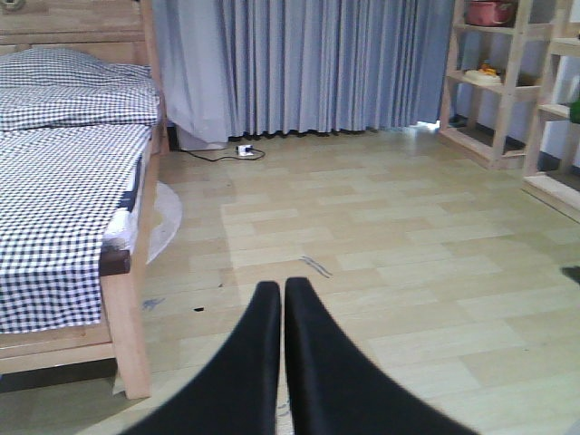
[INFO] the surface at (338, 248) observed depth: 1.95 meters
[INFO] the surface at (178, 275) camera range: 1.77 meters
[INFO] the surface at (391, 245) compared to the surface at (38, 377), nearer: the surface at (38, 377)
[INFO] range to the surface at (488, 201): 2.41 meters
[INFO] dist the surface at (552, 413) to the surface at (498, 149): 1.89 meters
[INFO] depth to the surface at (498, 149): 2.77 meters
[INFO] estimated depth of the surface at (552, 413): 1.20 meters
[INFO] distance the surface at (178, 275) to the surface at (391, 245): 0.93 meters
